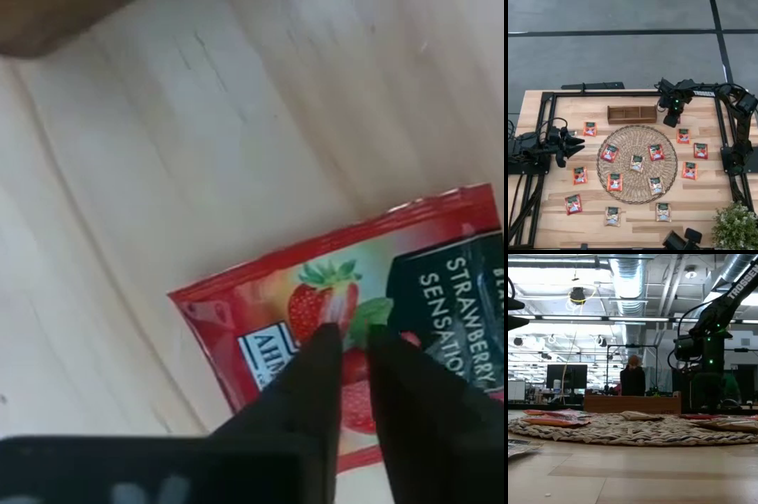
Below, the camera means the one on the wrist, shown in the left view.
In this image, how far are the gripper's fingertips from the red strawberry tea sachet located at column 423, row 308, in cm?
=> Roughly 1.8 cm
